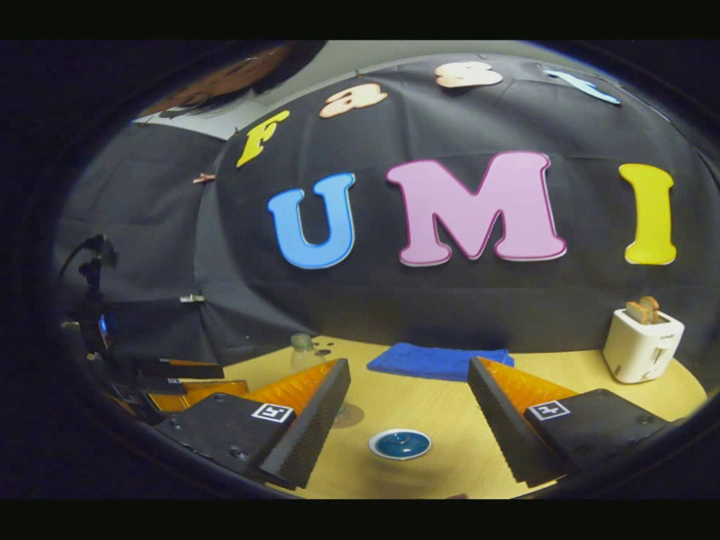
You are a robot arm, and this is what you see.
What's the range from the camera to pixel column 464, row 165? No need to be exact.
Answer:
39 cm
Measure pixel column 556, row 163 to pixel column 517, row 270, straight line. No need to be exact.
Answer:
31 cm
distance from camera to pixel column 517, row 270? No need to be exact.
Answer:
39 cm
What's the distance from my viewpoint to pixel column 235, row 265? No need to be exact.
Answer:
79 cm
